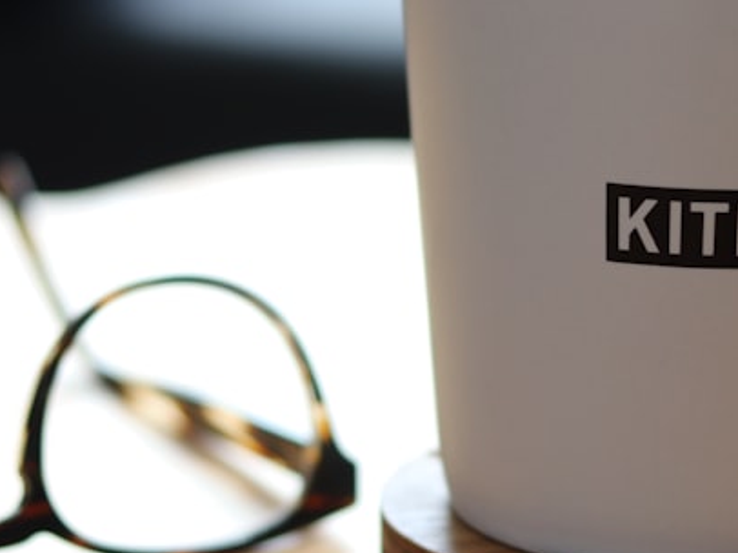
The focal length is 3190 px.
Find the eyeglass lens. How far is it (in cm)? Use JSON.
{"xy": [177, 437], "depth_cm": 53.1}
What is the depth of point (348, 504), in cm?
49.7
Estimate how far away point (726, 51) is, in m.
0.41
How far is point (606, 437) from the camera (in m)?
0.43
